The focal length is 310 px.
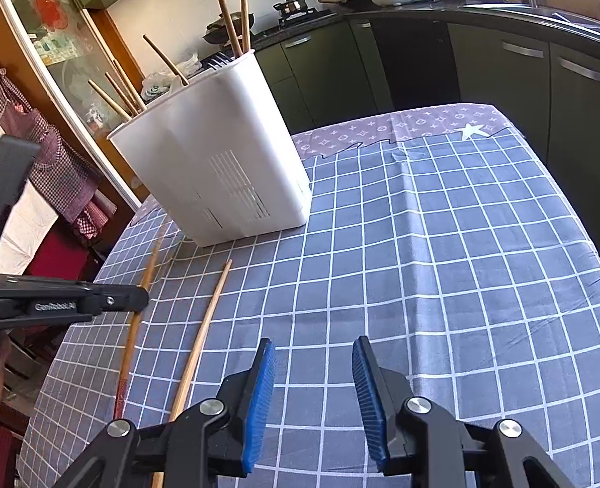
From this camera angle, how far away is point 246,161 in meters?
0.235

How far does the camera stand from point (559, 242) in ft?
0.552

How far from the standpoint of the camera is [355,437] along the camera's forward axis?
0.143 m

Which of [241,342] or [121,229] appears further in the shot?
[121,229]

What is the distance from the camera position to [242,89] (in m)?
0.195

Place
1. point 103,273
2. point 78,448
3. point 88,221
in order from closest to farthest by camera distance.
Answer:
1. point 78,448
2. point 103,273
3. point 88,221

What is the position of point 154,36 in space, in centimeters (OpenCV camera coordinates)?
(-99.4, -144.5, 159.4)

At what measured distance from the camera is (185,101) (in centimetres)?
19.8

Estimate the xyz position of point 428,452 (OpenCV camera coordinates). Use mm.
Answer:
(30, 48, 56)

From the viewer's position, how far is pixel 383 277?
8.29 inches

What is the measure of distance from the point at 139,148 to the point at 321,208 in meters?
0.176

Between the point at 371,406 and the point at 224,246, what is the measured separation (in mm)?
256

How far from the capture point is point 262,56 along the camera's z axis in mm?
1437

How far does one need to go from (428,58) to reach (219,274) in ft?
3.609

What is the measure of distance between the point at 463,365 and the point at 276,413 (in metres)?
0.116

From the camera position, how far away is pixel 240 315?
0.238m

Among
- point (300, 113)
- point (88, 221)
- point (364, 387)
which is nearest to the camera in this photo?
point (364, 387)

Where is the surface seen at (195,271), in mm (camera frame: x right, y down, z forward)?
(-106, 27, 301)

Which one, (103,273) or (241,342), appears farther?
(103,273)

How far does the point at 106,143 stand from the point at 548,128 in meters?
1.597

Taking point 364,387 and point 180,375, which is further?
point 180,375

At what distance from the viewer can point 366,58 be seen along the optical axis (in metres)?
1.477

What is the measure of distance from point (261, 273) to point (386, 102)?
1.640 m
